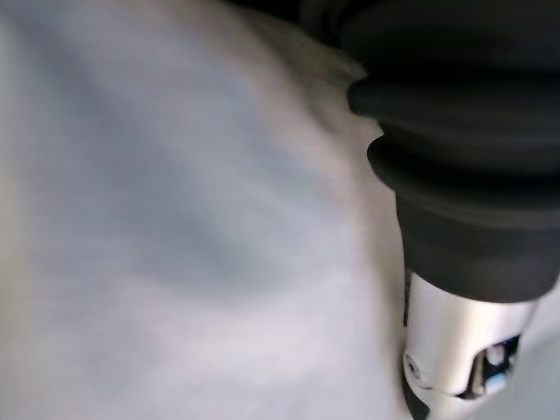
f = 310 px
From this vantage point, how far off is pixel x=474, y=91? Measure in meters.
0.060 m
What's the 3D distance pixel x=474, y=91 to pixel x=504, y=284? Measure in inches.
2.0 in
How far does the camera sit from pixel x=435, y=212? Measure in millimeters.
77 mm
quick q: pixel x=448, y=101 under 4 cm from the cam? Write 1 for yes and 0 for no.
0
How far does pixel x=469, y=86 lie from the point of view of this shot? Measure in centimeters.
6.1 cm
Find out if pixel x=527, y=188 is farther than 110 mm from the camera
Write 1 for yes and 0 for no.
0
